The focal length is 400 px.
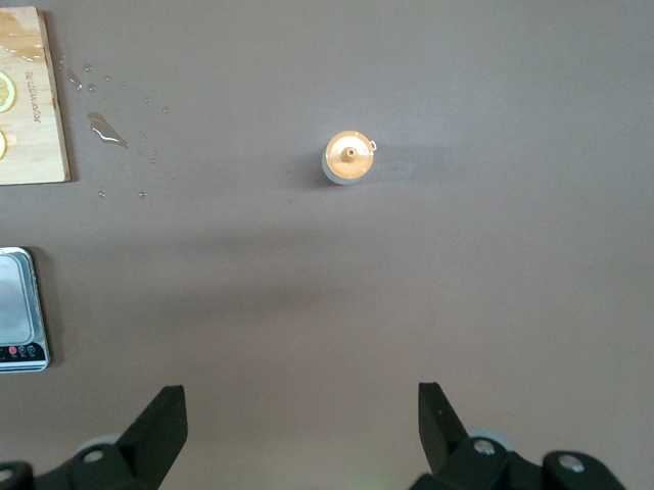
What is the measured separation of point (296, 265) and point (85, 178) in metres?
0.349

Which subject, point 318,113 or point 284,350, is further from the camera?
point 284,350

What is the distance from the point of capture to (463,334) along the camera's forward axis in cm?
63.5

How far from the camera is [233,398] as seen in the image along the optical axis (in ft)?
2.162

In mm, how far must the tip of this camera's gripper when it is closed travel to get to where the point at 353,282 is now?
461

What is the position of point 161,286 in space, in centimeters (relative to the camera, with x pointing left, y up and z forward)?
(26.6, -6.3, 62.7)

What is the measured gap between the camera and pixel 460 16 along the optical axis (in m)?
0.552

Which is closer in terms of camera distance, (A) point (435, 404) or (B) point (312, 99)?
(A) point (435, 404)

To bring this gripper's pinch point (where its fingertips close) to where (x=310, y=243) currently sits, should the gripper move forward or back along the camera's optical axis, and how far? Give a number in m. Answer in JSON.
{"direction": "forward", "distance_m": 0.449}

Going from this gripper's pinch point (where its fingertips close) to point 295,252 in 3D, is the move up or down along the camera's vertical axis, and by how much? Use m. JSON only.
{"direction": "up", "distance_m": 0.050}

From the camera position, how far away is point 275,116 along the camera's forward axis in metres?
0.580

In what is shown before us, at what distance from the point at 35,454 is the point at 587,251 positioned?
0.980m

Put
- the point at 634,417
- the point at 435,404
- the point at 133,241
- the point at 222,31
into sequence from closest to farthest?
the point at 435,404 → the point at 222,31 → the point at 133,241 → the point at 634,417

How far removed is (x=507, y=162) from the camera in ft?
1.926

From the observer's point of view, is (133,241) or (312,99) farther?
(133,241)

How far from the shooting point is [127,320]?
637 mm

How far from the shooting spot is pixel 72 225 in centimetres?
61.1

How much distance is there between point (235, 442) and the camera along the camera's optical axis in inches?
26.52

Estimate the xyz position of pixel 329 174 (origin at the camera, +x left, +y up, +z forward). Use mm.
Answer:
(0, 85, 462)

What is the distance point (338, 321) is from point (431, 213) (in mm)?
222

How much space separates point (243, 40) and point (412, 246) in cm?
39.0

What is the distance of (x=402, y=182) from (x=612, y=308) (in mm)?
395

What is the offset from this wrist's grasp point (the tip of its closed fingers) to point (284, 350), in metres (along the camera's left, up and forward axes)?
(0.062, -0.110, 0.479)

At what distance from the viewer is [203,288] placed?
0.627 meters

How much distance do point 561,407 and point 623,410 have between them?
0.339 ft

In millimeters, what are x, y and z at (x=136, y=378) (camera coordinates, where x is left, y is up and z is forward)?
(322, -220, 654)

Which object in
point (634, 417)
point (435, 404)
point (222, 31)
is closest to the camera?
point (435, 404)
